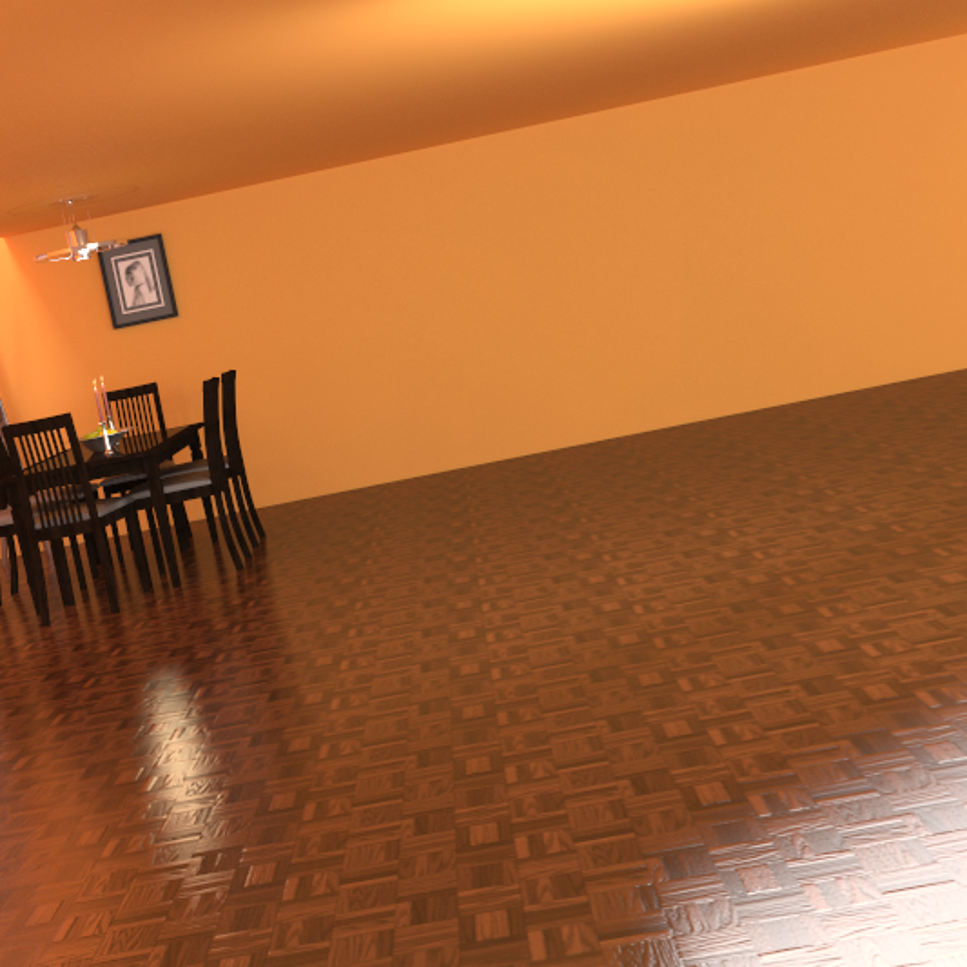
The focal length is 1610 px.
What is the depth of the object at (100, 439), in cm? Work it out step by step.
Opposite edges: (80, 442), (139, 447)
Actual span: about 26.1 cm
Span in the image = sqrt((139 - 80)^2 + (447 - 442)^2) = 59 px
Depth = focal length * actual span / span in the image = 1610 * 26.1 / 59 = 712.2 cm
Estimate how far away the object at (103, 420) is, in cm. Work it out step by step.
Opposite edges: (96, 378), (111, 450)
Actual span: about 31.4 cm
Span in the image = sqrt((111 - 96)^2 + (450 - 378)^2) = 74 px
Depth = focal length * actual span / span in the image = 1610 * 31.4 / 74 = 683.2 cm
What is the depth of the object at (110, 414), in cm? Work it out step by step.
Opposite edges: (99, 378), (117, 434)
Actual span: about 27.4 cm
Span in the image = sqrt((117 - 99)^2 + (434 - 378)^2) = 59 px
Depth = focal length * actual span / span in the image = 1610 * 27.4 / 59 = 747.7 cm
